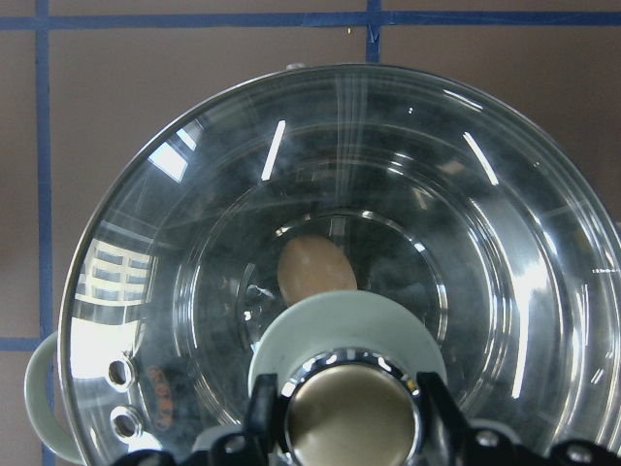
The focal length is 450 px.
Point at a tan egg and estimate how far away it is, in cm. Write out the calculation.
Location: (313, 267)
Opposite edges: (277, 275), (346, 258)
Apparent size = √((346 − 277)² + (275 − 258)²) = 71 px
True size ≈ 4.2 cm
Depth = focal length × true size ÷ apparent size = 450 × 4.2 ÷ 71 = 26.6 cm
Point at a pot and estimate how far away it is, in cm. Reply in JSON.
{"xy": [460, 216], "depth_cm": 25.5}
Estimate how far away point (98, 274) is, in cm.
19.2
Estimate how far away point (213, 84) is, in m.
0.325
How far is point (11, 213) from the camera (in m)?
0.332
